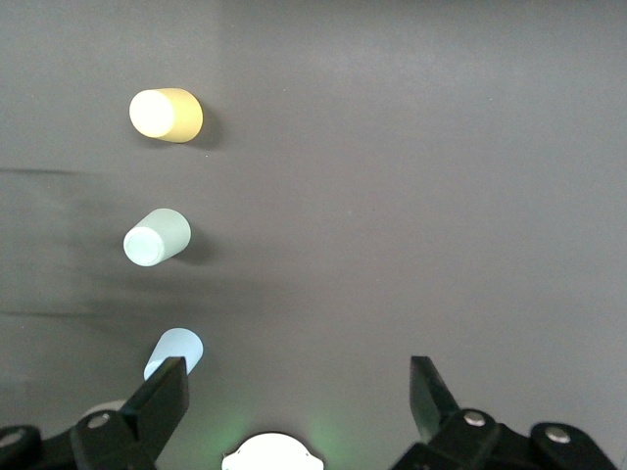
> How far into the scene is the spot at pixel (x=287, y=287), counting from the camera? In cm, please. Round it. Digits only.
62
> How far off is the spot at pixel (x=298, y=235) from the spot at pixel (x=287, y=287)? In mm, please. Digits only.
90
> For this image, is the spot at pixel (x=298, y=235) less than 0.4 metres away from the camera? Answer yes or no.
No.
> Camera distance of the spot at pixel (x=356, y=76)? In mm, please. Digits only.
535
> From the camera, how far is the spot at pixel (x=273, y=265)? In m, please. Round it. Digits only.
0.61
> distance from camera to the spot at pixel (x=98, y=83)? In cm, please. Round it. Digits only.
54
